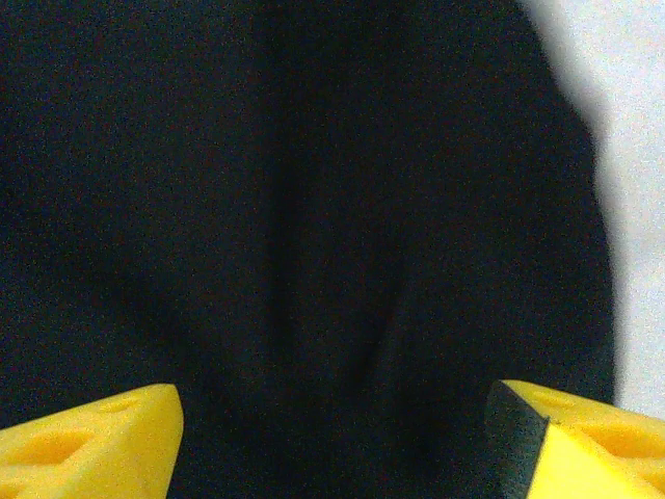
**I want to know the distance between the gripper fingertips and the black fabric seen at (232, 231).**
My estimate: 92 mm.

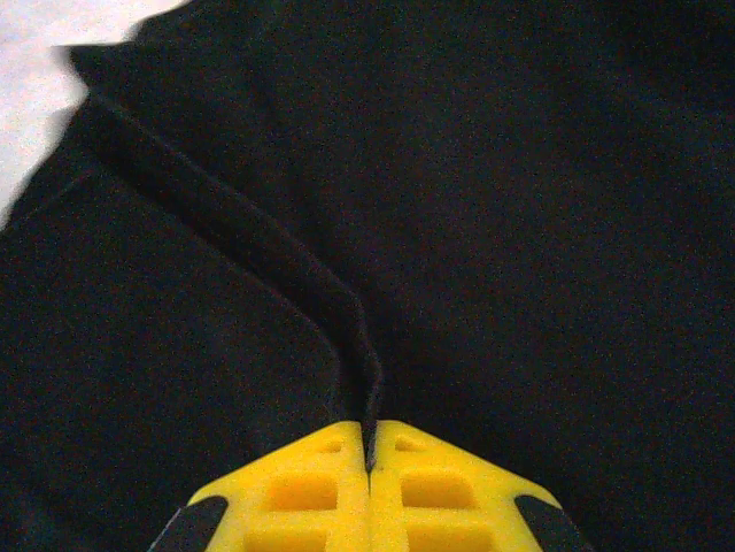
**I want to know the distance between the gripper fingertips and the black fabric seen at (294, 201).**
My estimate: 89 mm.

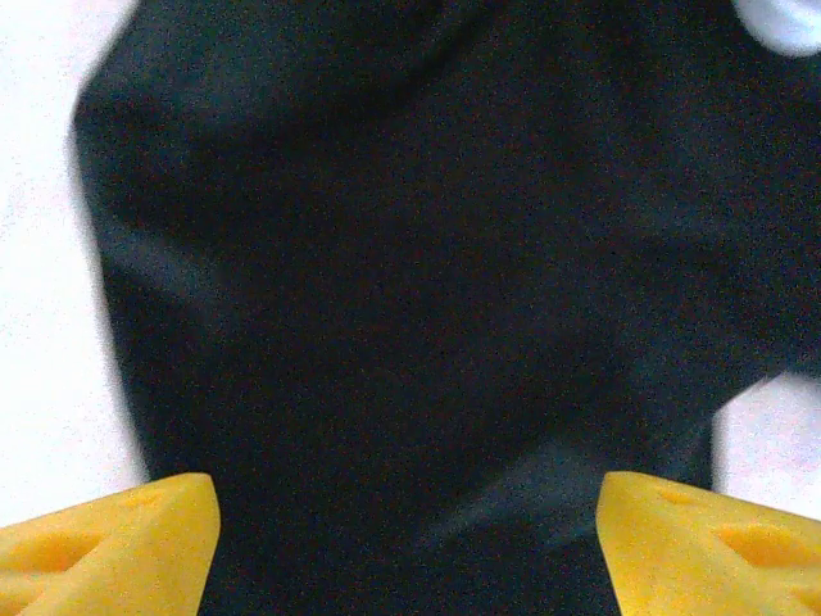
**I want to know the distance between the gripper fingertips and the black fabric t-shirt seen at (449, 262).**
My estimate: 86 mm.

